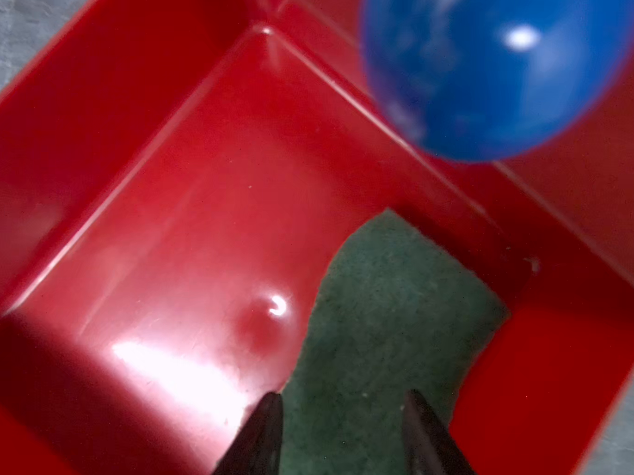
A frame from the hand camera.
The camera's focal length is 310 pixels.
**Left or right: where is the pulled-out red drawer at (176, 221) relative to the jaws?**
left

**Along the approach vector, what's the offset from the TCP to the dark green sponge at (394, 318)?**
4.8 cm

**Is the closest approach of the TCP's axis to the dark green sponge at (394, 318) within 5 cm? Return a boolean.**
true

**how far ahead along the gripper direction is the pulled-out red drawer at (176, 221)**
6.5 cm

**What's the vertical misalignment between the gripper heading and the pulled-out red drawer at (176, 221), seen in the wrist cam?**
up by 2.7 cm

